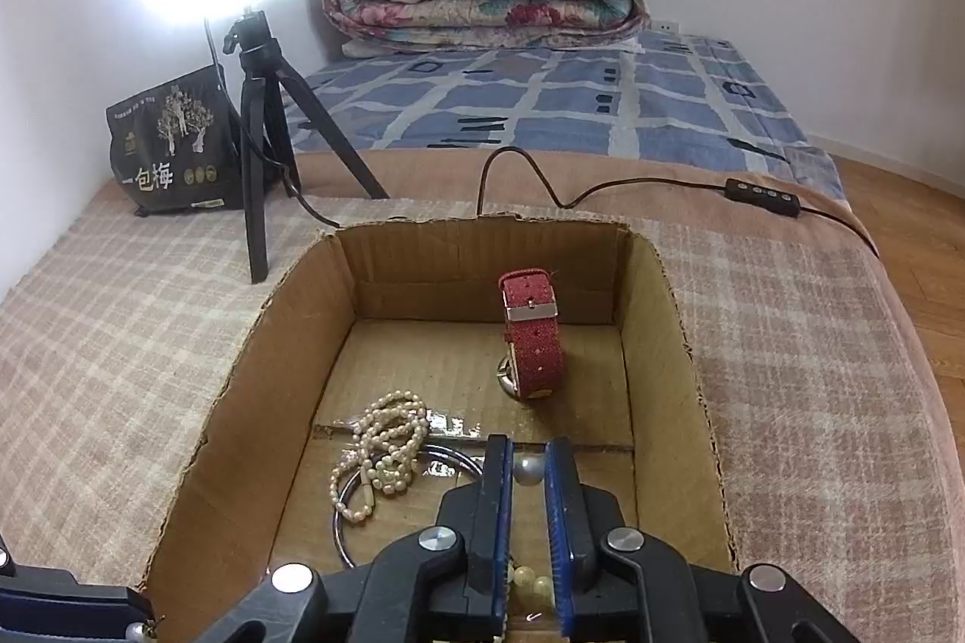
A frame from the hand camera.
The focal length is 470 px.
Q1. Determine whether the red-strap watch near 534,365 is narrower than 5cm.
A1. Yes

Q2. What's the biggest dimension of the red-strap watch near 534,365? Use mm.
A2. It's about 53mm long.

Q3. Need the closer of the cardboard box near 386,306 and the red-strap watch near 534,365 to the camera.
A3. The red-strap watch is closest.

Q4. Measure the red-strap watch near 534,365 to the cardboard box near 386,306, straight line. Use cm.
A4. Looks like 11cm.

